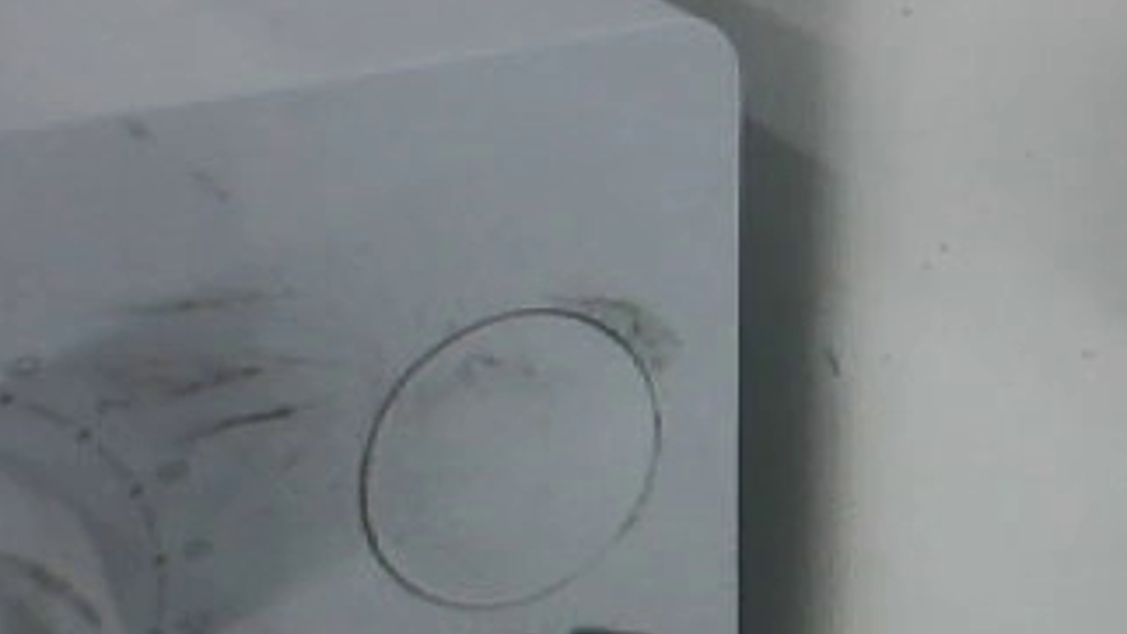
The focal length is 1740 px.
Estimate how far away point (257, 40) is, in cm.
18.0
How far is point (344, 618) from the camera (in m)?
0.189
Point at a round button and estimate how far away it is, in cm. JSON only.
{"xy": [509, 453], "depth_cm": 19.0}
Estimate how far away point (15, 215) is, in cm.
15.9
